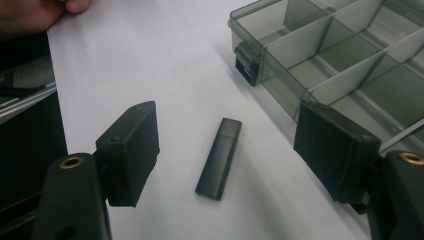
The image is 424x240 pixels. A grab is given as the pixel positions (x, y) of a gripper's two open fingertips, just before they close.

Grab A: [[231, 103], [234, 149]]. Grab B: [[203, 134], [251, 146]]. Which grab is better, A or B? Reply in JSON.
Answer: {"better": "B", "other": "finger_hits_object"}

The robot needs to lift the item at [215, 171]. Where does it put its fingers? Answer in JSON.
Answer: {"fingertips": [[196, 151], [247, 164]]}

